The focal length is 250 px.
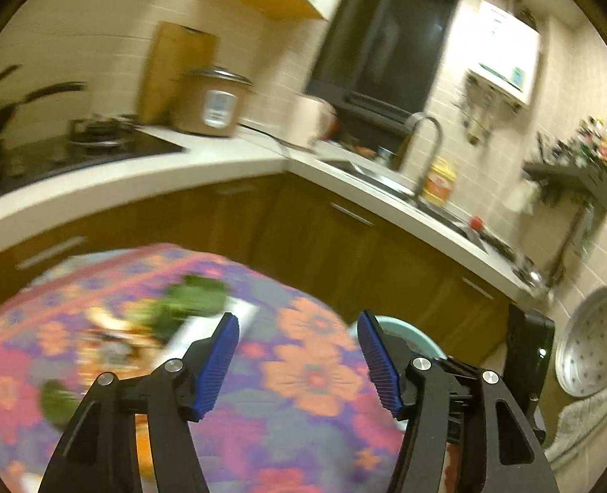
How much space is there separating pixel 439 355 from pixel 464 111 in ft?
3.754

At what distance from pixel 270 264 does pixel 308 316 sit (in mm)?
672

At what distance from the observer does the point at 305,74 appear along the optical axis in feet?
3.904

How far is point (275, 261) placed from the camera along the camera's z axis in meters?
1.001

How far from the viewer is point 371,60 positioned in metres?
1.096

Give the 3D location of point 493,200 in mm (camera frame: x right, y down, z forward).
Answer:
(979, -246, 986)

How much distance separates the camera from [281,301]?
14.49 inches

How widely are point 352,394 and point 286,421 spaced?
93 millimetres

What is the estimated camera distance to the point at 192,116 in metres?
0.675

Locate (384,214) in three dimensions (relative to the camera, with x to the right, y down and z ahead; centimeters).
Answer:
(24.9, -10.0, 73.4)

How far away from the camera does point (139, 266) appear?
32.2 centimetres

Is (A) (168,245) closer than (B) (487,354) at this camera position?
Yes

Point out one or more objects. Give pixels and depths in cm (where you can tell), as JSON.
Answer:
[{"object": "round metal tray", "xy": [589, 342]}, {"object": "sink tap", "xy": [439, 138], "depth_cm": 89.6}]

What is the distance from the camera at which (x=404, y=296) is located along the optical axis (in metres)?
0.795

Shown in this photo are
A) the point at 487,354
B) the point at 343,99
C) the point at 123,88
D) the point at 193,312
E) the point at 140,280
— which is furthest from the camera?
the point at 343,99

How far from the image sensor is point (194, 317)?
25.1cm

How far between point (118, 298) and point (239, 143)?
2.167 ft

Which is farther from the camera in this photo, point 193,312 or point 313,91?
point 313,91
